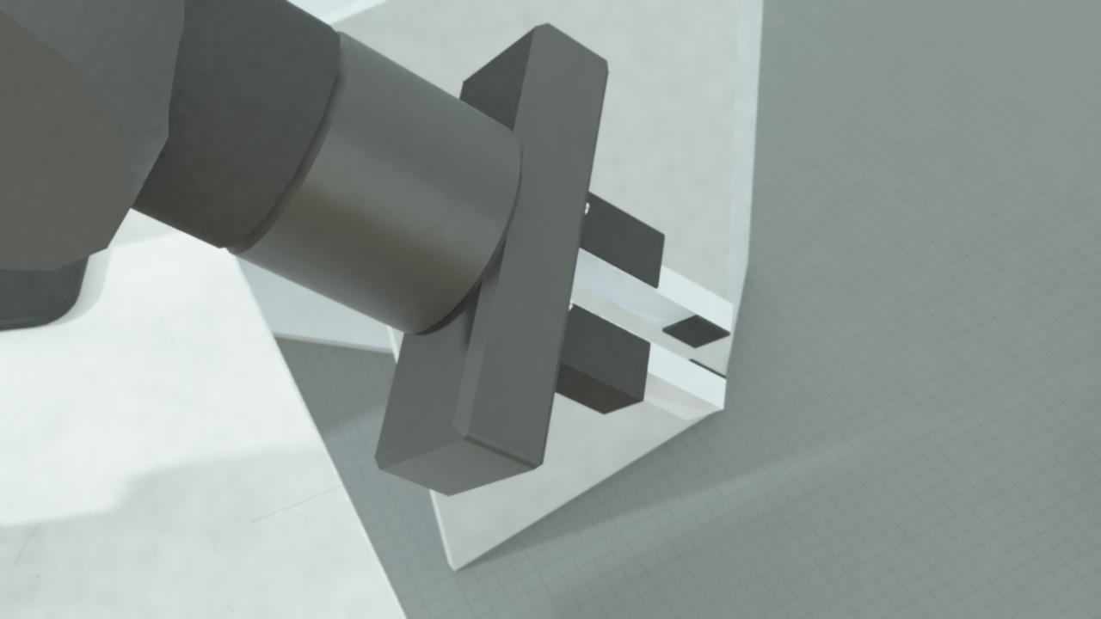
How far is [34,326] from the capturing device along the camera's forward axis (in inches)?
31.71

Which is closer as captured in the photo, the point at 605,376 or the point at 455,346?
the point at 455,346

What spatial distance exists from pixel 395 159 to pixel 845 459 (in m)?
1.405

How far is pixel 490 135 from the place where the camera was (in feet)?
1.144

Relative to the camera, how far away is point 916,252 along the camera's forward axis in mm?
1885

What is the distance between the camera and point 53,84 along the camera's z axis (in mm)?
261

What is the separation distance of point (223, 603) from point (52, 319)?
259 mm

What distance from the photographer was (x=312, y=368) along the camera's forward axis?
5.970 ft

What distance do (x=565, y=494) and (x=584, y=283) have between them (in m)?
1.229

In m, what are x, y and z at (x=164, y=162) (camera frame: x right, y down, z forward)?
(-0.095, -0.036, 0.304)

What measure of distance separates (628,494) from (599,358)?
1.271 m

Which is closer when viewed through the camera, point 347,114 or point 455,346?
point 347,114

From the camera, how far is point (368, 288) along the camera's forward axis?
1.115ft

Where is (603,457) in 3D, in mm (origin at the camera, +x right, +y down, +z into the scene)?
(69, 193, 1610)

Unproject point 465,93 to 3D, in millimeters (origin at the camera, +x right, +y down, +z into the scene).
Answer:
(-28, -72, 413)

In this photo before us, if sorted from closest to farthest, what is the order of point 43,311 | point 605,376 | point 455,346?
point 455,346
point 605,376
point 43,311

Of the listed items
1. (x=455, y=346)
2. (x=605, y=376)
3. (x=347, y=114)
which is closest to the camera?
(x=347, y=114)

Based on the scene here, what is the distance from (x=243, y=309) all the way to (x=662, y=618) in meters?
0.861

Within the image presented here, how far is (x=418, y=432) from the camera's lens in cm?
34.1

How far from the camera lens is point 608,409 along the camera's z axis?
396 mm

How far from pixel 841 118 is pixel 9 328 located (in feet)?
5.237

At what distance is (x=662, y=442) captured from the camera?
1675 mm

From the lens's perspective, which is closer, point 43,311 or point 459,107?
point 459,107
